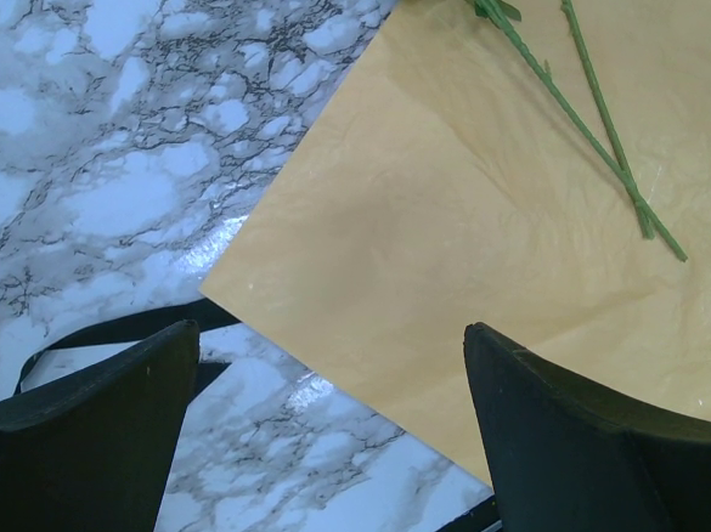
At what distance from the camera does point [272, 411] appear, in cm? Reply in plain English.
From where the picture was taken, point [272, 411] is about 36.4 cm away.
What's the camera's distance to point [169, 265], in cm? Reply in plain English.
The camera sees point [169, 265] at a depth of 34.5 cm.
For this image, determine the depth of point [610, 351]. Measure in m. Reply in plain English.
The distance between the lens and point [610, 351] is 0.373 m.
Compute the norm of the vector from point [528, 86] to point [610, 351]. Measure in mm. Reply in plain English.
As the crow flies, point [528, 86] to point [610, 351] is 213 mm.
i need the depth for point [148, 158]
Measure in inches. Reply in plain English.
Measured from the camera, point [148, 158] is 13.2 in away.
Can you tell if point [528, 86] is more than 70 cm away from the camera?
no
